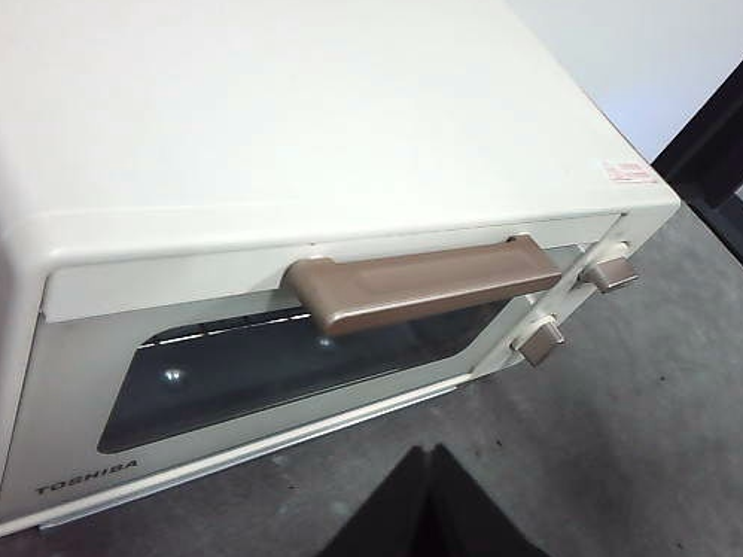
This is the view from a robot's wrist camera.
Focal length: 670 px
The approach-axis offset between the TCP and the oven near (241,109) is 15.3cm.
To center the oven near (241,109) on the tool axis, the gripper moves 7.0cm left and 5.0cm up.
